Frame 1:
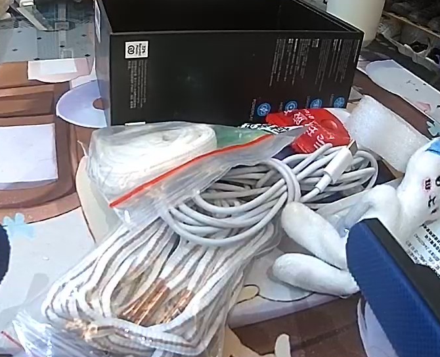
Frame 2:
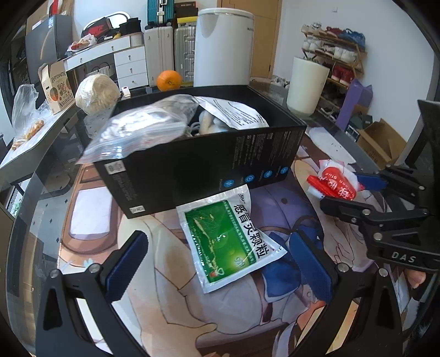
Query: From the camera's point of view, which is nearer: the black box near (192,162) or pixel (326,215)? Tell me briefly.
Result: The black box near (192,162), by the look of it.
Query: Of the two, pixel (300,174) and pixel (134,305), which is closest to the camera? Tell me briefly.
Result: Pixel (134,305) is closer to the camera.
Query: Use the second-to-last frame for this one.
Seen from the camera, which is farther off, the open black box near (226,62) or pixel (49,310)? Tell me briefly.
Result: The open black box near (226,62) is further.
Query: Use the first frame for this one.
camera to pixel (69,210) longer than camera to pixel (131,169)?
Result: yes
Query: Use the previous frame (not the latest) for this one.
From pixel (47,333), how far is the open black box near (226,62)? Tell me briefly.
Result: Estimated: 7.0 in.
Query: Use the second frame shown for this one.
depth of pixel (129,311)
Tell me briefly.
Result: It's about 3.4 in away.
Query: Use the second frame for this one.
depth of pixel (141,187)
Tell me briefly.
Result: 4.7 in from the camera.
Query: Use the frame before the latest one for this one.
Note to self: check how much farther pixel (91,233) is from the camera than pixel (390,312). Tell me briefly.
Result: by 3.9 in
